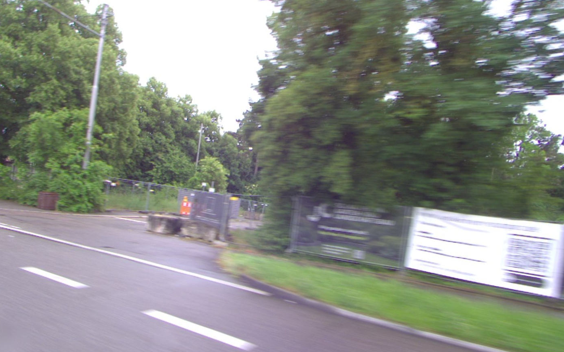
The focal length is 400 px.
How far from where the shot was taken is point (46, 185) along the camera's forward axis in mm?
19430

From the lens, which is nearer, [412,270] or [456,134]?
[456,134]

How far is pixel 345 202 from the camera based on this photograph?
1232cm

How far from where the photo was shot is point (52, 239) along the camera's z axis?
10.4m

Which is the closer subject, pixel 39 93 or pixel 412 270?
pixel 412 270

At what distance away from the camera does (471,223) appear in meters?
11.3

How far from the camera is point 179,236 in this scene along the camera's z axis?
1637cm

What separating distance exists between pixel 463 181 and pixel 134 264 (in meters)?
8.98

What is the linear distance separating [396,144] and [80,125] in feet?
55.1

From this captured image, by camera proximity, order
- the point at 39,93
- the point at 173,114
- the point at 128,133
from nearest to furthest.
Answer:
1. the point at 39,93
2. the point at 128,133
3. the point at 173,114

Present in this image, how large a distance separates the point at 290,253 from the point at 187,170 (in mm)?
36100

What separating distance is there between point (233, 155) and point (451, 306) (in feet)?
170

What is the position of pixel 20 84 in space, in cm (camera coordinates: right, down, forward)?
(-1418, -482, 2083)

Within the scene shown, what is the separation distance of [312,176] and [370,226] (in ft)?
7.71

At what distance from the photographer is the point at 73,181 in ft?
64.8

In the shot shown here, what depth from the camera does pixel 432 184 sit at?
11.7 m

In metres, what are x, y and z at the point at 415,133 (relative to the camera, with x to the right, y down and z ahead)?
(3.60, -1.10, 11.49)

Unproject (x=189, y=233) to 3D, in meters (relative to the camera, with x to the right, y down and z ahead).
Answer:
(-3.83, 2.29, 16.18)

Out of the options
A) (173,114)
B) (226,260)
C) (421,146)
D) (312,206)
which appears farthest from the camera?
(173,114)

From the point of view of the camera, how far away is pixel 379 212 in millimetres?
12248

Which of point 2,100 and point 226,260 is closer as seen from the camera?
point 226,260

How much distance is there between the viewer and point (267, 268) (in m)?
8.64

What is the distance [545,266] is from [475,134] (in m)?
3.55
